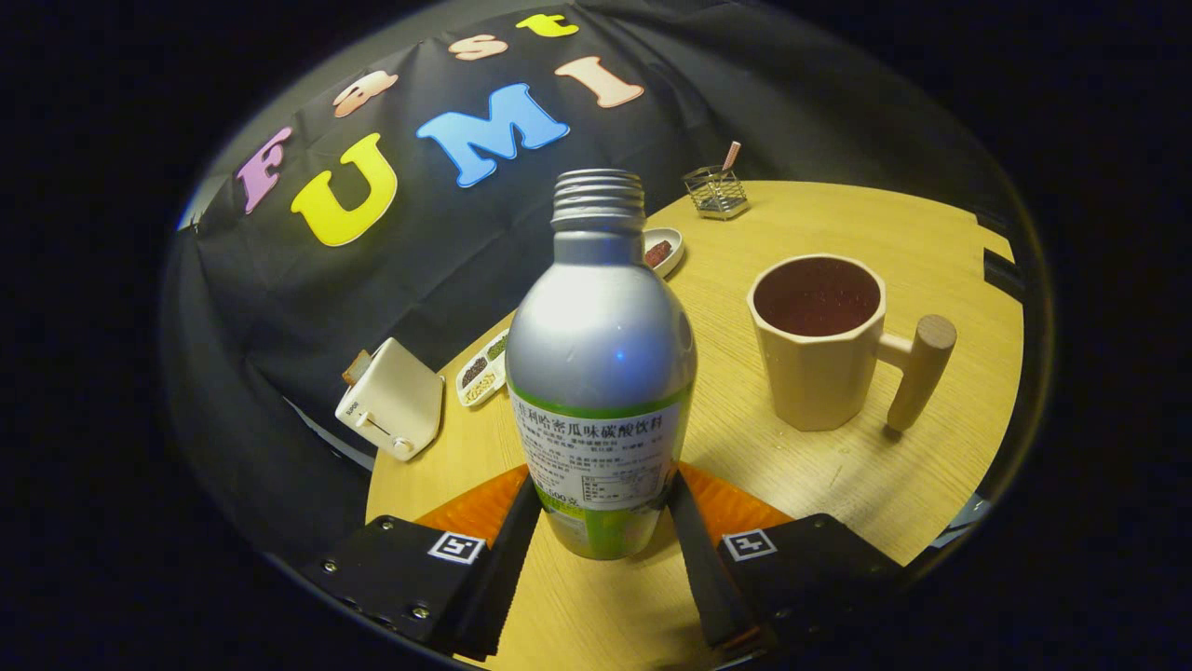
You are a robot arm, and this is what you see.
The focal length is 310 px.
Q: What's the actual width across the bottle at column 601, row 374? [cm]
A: 5.7 centimetres
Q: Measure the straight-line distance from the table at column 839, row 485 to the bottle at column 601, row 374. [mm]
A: 199 millimetres
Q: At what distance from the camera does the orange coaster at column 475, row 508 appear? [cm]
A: 9.5 centimetres
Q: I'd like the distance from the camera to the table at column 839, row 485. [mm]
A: 140 millimetres
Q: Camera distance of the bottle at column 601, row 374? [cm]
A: 7.6 centimetres
